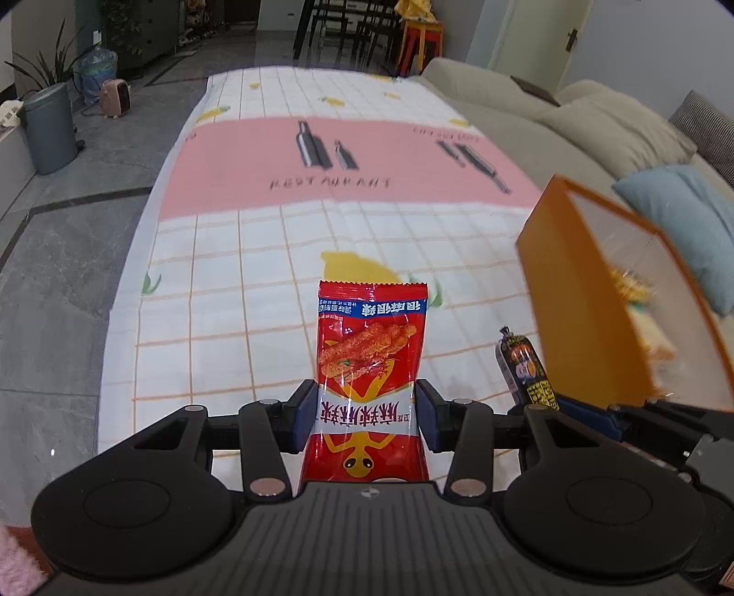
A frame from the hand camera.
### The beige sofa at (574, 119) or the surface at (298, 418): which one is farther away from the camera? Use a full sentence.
For the beige sofa at (574, 119) versus the surface at (298, 418), the deeper object is the beige sofa at (574, 119).

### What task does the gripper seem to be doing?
It seems to be picking up a packaged snack from the table, perhaps to put it in the box.

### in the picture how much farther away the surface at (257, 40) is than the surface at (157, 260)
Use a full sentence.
The depth of the surface at (257, 40) exceeds that of the surface at (157, 260) by 2758 millimetres.

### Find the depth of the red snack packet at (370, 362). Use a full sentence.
The red snack packet at (370, 362) sits 155 millimetres from the camera.

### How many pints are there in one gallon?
Eight

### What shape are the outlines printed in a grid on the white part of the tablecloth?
Squares or rectangles

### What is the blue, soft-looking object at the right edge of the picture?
A cushion or pillow

